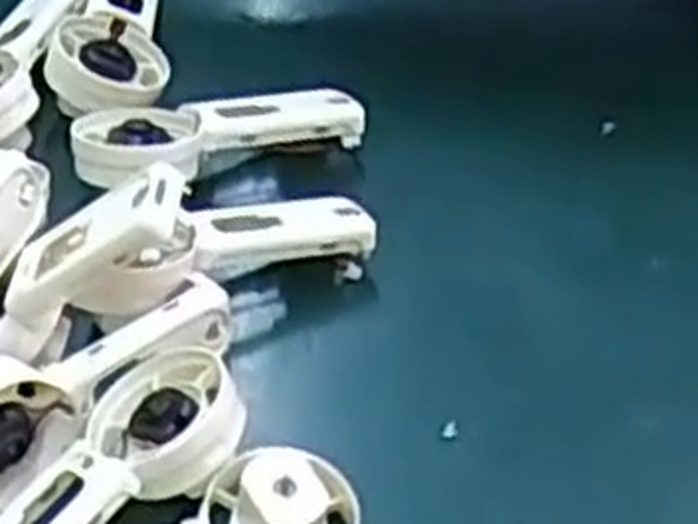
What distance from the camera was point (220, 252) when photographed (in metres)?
0.390

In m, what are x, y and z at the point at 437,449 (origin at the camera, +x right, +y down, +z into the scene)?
(0.024, 0.050, 0.382)

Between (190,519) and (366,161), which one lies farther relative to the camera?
(366,161)

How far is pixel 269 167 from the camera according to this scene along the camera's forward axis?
0.450m

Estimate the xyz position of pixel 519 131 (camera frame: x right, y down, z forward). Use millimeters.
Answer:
(56, -44, 466)

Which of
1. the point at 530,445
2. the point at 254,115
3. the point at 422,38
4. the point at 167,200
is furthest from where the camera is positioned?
the point at 422,38

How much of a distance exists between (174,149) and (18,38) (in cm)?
8.9

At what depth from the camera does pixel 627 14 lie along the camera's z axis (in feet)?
1.682

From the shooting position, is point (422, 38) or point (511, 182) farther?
point (422, 38)

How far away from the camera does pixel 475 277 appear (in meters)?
0.419

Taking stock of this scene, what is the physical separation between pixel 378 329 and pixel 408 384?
21 mm

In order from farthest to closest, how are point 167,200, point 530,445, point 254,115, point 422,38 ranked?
point 422,38
point 254,115
point 530,445
point 167,200

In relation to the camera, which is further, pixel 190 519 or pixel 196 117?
pixel 196 117

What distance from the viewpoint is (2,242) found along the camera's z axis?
0.366 metres

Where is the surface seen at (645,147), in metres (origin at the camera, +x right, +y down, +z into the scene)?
(0.096, -0.037, 0.458)

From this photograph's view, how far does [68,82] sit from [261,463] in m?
0.155

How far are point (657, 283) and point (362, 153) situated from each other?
0.099 meters

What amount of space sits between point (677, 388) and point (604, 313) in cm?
3.0

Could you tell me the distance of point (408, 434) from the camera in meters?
0.384

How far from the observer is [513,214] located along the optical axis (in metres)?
0.440

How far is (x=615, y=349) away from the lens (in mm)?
409

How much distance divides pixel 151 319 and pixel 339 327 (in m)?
0.062

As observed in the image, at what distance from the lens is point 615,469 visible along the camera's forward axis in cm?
38.4
